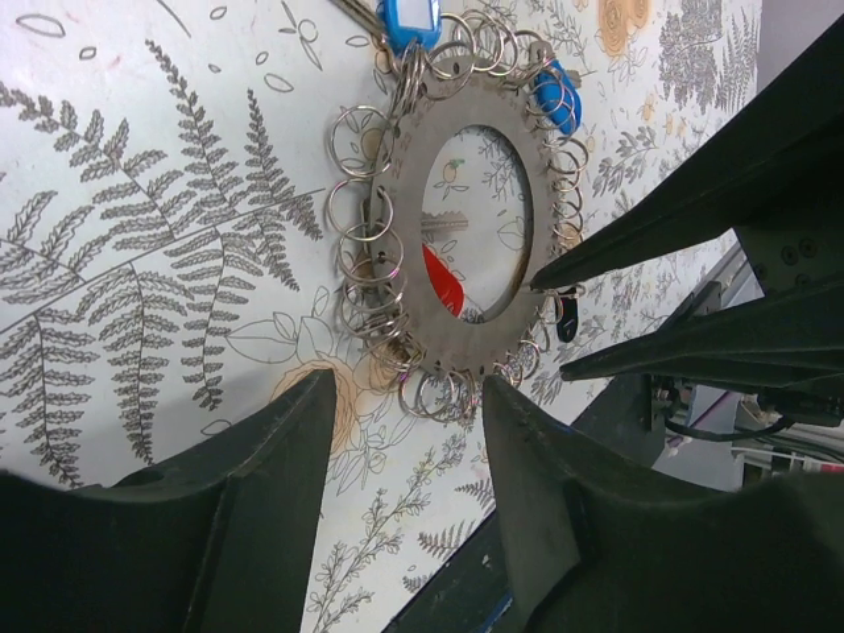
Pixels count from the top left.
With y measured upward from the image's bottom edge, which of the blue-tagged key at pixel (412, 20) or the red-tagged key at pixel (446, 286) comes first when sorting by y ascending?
the red-tagged key
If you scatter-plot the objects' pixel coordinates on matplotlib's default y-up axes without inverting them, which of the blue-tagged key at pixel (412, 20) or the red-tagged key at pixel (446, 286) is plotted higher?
the red-tagged key
